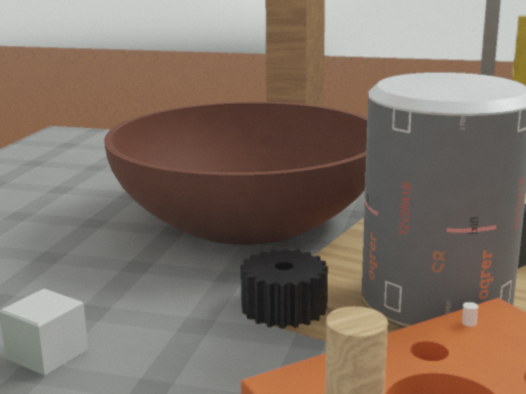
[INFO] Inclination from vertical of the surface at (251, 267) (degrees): 88
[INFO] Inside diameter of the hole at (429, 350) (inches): 0.6
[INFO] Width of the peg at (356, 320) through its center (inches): 0.7
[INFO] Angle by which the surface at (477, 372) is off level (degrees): 0
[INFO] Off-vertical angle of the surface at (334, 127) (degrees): 14
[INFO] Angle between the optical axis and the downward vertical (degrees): 70
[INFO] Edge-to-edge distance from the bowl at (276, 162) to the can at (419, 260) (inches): 1.1
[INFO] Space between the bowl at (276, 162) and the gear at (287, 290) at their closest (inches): 1.0
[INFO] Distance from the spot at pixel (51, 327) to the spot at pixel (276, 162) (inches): 10.2
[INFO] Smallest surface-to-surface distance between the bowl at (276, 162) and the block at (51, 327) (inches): 3.6
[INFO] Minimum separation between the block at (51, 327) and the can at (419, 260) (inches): 5.3
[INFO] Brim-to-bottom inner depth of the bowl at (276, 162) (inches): 2.0
